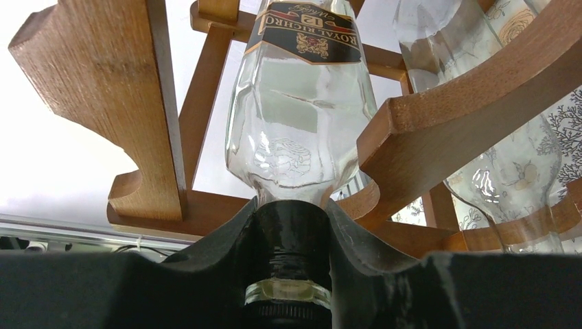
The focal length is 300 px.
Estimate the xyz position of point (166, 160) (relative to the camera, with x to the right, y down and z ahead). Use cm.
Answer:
(-5.2, -0.3, 12.1)

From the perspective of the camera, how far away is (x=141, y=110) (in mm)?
95

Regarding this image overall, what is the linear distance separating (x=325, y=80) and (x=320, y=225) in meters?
0.058

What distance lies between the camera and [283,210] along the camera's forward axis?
0.343 feet

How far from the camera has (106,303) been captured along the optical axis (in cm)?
3.2

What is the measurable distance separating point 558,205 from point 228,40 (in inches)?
10.69

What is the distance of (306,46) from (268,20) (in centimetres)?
2.2

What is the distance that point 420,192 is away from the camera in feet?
0.421

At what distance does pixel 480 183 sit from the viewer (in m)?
0.189

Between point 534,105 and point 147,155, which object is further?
point 147,155

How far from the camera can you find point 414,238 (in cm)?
21.5

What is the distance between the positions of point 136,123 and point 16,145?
586 mm

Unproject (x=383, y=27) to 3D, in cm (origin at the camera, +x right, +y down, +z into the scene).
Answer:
(12.5, -19.6, 40.9)

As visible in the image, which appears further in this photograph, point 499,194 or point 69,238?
point 69,238

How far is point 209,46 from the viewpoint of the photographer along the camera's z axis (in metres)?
0.261

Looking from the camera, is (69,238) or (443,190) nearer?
(443,190)

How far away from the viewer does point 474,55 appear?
0.863ft
